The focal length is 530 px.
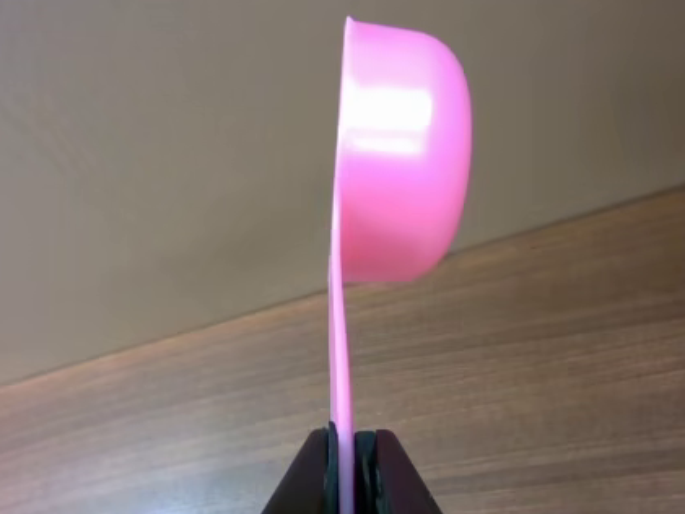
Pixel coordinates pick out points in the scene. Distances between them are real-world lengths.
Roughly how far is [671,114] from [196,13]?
0.388 m

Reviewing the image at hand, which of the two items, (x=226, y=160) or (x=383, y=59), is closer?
(x=383, y=59)

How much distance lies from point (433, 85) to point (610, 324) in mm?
395

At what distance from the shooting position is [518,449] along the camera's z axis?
416mm

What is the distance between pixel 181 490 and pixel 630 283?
1.526 ft

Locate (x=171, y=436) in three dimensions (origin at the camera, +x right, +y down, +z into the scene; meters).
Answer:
(-0.181, 0.191, 0.561)

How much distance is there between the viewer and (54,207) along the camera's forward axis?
0.483 m

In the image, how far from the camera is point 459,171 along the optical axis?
0.127 m

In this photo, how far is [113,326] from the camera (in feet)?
2.062

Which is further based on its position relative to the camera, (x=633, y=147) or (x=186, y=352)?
(x=186, y=352)

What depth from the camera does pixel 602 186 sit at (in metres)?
0.497

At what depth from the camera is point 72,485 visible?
0.573 metres

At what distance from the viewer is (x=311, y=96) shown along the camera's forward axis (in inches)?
16.08

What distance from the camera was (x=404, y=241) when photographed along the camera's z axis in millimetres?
130

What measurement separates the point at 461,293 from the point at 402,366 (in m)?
0.095

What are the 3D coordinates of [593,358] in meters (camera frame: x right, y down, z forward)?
(0.210, 0.085, 0.435)

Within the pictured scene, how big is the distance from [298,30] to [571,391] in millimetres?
352

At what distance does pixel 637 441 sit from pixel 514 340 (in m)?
0.125

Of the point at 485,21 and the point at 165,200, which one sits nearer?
the point at 485,21

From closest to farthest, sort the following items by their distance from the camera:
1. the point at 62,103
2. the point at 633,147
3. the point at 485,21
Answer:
1. the point at 485,21
2. the point at 62,103
3. the point at 633,147

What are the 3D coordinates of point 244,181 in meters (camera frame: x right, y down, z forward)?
(-0.086, -0.067, 0.470)

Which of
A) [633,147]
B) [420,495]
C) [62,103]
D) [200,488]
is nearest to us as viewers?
[420,495]

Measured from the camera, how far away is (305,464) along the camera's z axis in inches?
3.01
